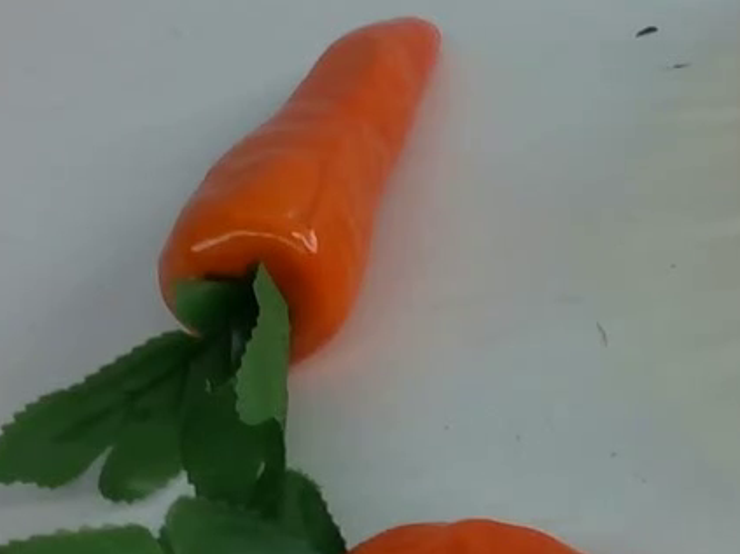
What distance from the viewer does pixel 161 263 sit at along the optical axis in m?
0.346

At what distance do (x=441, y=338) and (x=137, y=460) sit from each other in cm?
6.9

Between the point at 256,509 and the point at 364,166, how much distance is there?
0.095 metres

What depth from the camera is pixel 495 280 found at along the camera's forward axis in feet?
1.175

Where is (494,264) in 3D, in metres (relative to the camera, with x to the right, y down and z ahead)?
(0.028, -0.003, 0.363)

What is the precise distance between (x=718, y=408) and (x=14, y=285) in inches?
6.68

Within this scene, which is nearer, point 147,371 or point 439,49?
point 147,371

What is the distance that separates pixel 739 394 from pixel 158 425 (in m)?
0.118

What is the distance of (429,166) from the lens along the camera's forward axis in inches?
15.62

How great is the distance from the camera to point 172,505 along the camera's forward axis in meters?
0.306

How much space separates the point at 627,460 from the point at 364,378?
0.205 ft

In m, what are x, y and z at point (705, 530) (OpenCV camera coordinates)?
(0.062, 0.047, 0.288)

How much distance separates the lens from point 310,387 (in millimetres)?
340

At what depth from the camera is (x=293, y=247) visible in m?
0.332

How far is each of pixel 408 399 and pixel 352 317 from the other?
0.105 feet

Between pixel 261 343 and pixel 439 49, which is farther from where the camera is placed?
pixel 439 49

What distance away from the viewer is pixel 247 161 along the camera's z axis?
358 millimetres

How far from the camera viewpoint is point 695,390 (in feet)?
1.045

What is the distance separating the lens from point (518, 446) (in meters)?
0.315

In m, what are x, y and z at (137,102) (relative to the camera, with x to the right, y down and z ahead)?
(-0.061, -0.046, 0.442)
